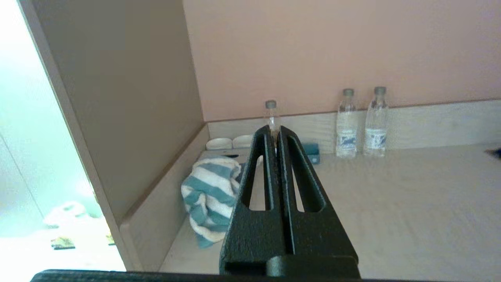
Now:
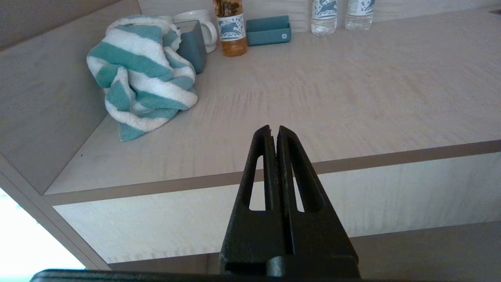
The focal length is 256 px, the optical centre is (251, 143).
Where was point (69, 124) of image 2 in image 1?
[166, 233]
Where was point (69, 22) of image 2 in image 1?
[174, 162]
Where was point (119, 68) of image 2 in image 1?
[201, 194]
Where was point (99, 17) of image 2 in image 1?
[188, 151]
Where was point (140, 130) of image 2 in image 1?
[210, 241]
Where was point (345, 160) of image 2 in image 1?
out of view
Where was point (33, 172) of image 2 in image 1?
[148, 271]
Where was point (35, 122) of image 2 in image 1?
[153, 236]
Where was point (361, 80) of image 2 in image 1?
[370, 213]
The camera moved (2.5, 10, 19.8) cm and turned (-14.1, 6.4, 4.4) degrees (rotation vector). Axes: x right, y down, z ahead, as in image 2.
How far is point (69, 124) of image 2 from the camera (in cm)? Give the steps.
Same point in image 1: (166, 233)
Lens distortion: small
Corrected for the turn = (166, 233) rotated by (14.1, -6.4, -4.4) degrees = (144, 176)
Parallax in x = 144 − 69 = 75 px
Pixels from centre = 144 − 251 = -107 px
Depth = (focal length × move right − pixels from centre × move ahead) / parallax = (256 × 2.5 − (-107) × 19.8) / 75 = (640 − (-2118.6)) / 75 = 2758.6 / 75 = 36.8 cm
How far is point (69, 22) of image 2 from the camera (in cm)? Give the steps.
Same point in image 1: (174, 162)
Lens distortion: small
Corrected for the turn = (174, 162) rotated by (14.1, -6.4, -4.4) degrees = (140, 105)
Parallax in y = 105 − 22 = 83 px
Pixels from centre = 105 − 143 = -38 px
Depth = (focal length × move down − pixels from centre × move ahead) / parallax = (256 × 10 − (-38) × 19.8) / 83 = (2560 − (-752.4)) / 83 = 3312.4 / 83 = 39.9 cm
